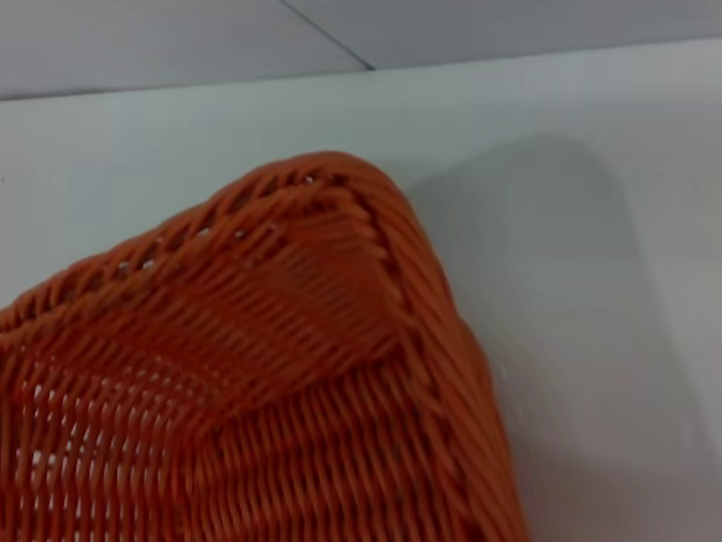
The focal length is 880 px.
What is the distance between the camera and the white table @ (x=642, y=188)? Report lengths in centimeters. Reply in plain English. It's roughly 30 cm from the lens.
What is the distance between the camera and point (x=196, y=0)? Report lengths in centimeters. Reply in plain English. It's roughly 34 cm from the lens.
What is the distance between the camera and point (x=210, y=385)? Report lengths in centimeters. Reply in plain English. It's roughly 37 cm from the lens.
What is the distance between the camera and point (x=113, y=60)? Report lengths in centimeters. Reply in plain English. It's roughly 43 cm from the lens.
What is the distance between the camera and point (x=116, y=72)? Report lengths in centimeters. Reply in plain English. It's roughly 45 cm from the lens.
What is the distance between the camera and point (x=318, y=330)? Report lengths in centimeters. Reply in plain English. It's roughly 35 cm from the lens.
I'd like the distance from the camera to point (x=658, y=91). Report lengths in centimeters. Reply in plain English. That's 31 cm.
